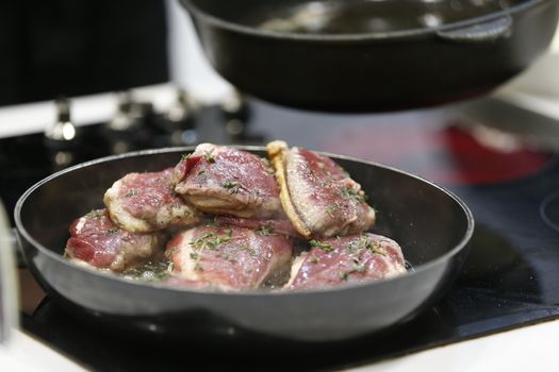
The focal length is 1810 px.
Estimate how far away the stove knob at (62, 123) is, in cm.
142.0
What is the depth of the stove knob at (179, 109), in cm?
149.7
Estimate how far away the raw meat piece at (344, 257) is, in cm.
111.0
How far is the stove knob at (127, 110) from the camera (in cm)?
146.6
